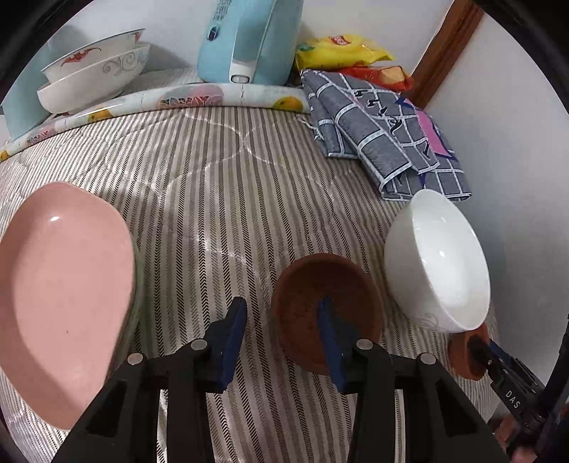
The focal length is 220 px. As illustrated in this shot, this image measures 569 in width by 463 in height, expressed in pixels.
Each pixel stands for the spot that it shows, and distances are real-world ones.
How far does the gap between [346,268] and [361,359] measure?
0.071 m

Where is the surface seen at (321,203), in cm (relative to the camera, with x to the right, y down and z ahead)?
(3.6, -3.9, 19.1)

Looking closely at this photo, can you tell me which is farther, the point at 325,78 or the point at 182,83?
the point at 182,83

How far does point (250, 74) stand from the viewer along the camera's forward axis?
217 millimetres

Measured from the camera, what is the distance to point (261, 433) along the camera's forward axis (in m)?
0.099

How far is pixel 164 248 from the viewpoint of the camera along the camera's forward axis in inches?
5.42

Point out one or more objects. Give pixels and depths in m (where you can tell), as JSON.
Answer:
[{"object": "blue kettle", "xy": [249, 39]}, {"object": "pink plate", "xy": [64, 285]}, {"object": "checked cloth", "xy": [383, 132], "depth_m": 0.177}, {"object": "striped worktop", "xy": [213, 178], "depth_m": 0.173}]

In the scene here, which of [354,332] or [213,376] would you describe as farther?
[354,332]

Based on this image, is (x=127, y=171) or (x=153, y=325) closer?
(x=153, y=325)

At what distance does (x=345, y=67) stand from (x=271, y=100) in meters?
0.177

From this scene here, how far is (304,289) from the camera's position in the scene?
5.11 inches

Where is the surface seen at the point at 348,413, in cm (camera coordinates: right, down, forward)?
(4.8, 11.7, 11.6)

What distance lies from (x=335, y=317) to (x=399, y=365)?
0.038 metres

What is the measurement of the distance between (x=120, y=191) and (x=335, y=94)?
0.235 meters

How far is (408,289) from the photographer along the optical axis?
0.126 metres

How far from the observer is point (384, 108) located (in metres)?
0.231

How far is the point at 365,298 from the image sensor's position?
0.130m

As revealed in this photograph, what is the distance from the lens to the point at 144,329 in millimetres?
111
